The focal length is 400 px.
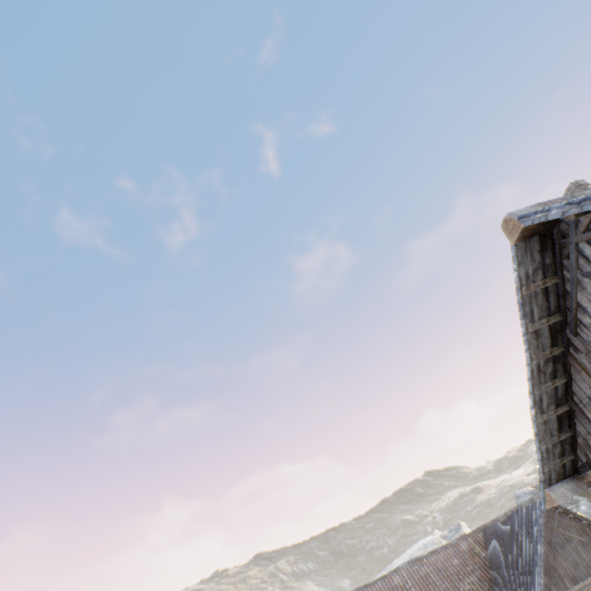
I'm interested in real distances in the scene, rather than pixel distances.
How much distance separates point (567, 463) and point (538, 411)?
1.21 m

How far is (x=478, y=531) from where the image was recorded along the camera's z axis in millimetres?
19813

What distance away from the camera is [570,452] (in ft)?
19.3

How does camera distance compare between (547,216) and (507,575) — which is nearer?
(547,216)

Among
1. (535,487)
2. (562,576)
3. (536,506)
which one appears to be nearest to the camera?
(562,576)

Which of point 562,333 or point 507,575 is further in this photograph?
point 507,575

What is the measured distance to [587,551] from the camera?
13429 millimetres

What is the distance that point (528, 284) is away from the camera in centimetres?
524

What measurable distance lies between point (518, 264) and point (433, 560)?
20.0m

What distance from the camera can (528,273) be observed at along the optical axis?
17.1 ft

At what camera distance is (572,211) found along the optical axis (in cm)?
415

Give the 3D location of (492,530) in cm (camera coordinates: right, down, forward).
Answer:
(980, 1170, 1839)

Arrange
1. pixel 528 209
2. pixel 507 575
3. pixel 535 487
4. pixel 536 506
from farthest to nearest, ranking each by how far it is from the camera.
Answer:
pixel 535 487 → pixel 507 575 → pixel 536 506 → pixel 528 209

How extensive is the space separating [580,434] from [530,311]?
225cm

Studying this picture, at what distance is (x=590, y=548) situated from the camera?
529 inches

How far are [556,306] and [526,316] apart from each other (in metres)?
0.52

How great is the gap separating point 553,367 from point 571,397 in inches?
23.8

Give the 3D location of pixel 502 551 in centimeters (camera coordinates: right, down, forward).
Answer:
(933, 1157, 1657)

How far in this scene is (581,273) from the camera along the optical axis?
4987mm

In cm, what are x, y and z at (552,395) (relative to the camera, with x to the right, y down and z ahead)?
(386, 151, 562)

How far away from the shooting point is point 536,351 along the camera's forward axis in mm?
5433

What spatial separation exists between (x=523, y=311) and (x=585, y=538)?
14.5 m

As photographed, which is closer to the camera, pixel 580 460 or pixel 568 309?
pixel 568 309
